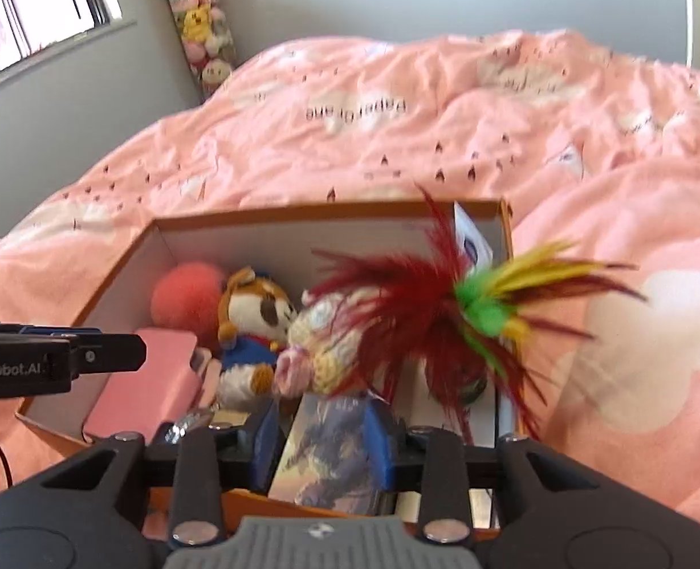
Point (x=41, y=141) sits 128.9 cm from the camera.
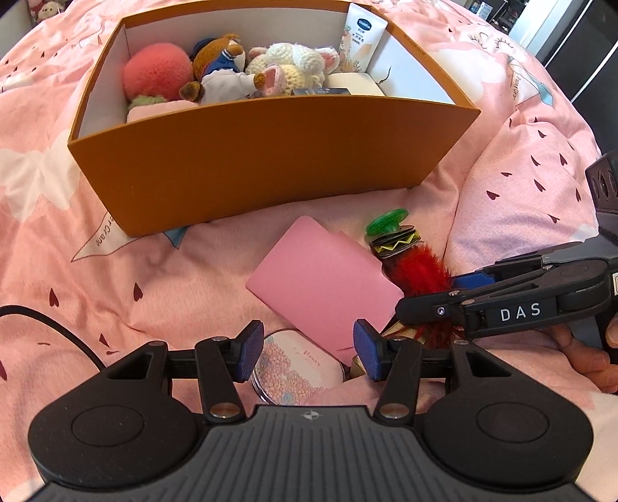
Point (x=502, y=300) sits 11.2 cm from the camera.
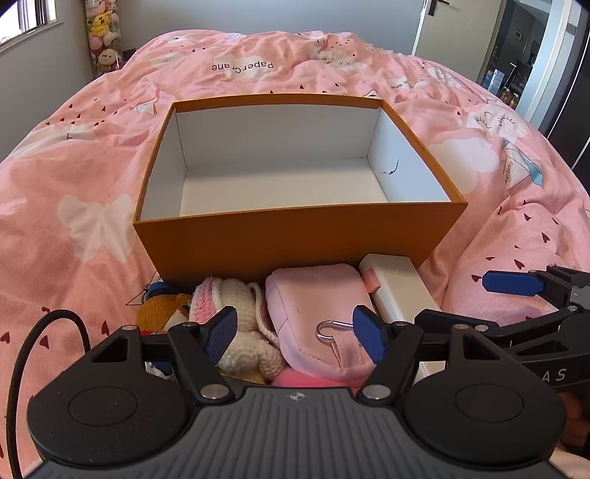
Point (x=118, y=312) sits 23.5 cm from the camera.
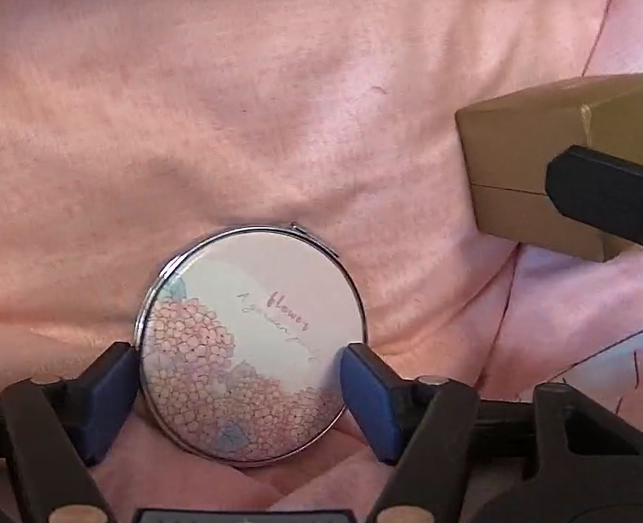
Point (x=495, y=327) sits 20.0 cm from the camera.
